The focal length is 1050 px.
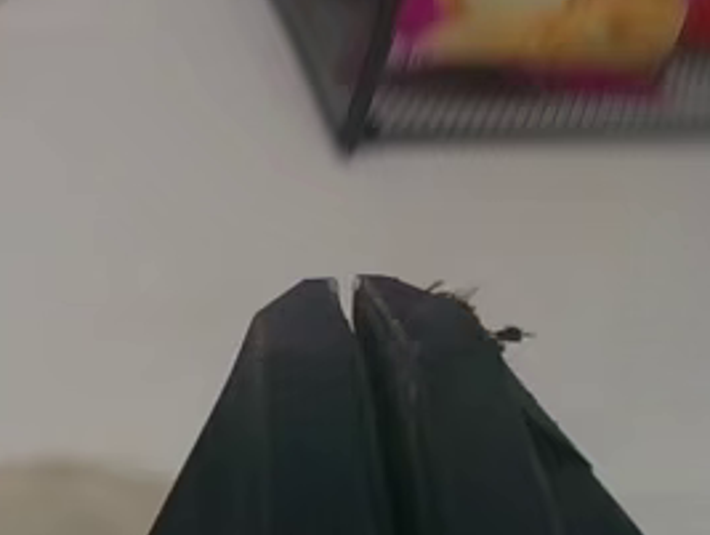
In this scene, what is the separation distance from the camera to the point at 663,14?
0.402 meters

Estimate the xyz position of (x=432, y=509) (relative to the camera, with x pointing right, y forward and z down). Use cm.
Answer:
(0.5, 6.7, 1.5)

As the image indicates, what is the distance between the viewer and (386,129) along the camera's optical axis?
39.8 cm

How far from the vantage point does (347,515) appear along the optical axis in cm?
6.6

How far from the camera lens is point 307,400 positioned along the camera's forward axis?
7.5 centimetres

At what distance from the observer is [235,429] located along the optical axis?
75mm

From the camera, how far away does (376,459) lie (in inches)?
2.83

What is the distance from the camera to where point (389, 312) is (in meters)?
0.086

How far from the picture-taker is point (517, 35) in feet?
1.276

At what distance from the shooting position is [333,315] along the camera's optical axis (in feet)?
0.283
